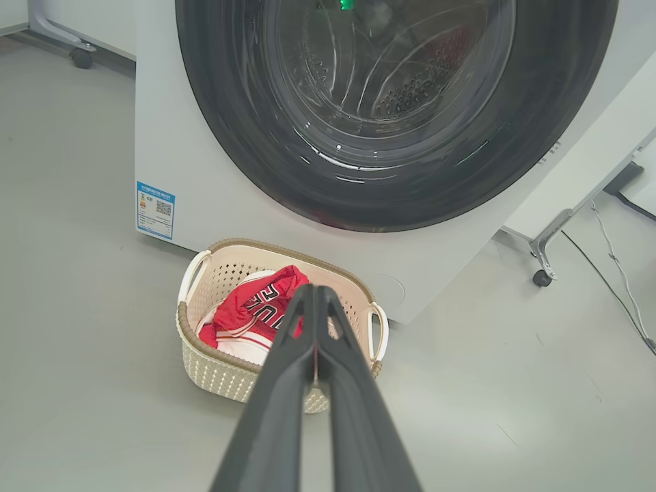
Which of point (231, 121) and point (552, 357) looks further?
point (552, 357)

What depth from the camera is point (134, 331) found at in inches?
19.82

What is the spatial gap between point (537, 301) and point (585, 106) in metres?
0.831

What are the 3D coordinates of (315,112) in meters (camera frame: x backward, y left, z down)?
(-0.486, 0.019, -0.194)

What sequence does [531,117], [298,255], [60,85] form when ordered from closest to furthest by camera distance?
[531,117] < [298,255] < [60,85]

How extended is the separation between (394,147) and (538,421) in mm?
652

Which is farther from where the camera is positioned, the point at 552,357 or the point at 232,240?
the point at 552,357

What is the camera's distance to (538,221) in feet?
3.914

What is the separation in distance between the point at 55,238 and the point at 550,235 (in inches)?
55.91

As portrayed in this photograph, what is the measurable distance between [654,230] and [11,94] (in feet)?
12.410

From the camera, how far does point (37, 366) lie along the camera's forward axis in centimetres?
42.1

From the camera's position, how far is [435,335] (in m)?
0.770

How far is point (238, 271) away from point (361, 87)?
1.119 ft

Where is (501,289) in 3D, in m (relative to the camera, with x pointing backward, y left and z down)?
(-1.033, -0.524, 0.133)

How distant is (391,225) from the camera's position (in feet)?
1.624

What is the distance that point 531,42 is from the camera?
1.227 ft

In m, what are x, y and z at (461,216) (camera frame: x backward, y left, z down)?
(-0.527, -0.207, -0.044)

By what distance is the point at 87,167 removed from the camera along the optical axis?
2.304ft

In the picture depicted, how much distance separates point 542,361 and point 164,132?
98.7cm

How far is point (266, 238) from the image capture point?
1.949ft

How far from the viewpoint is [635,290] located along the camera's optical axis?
4.981ft

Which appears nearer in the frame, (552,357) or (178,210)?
(178,210)

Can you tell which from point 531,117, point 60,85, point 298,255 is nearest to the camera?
point 531,117
